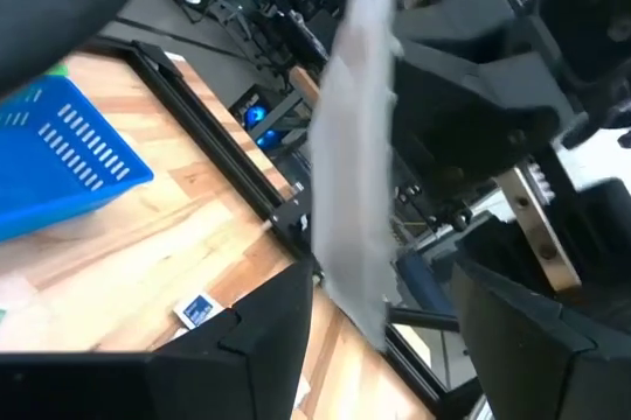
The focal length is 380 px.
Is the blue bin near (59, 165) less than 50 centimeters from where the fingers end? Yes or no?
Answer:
yes
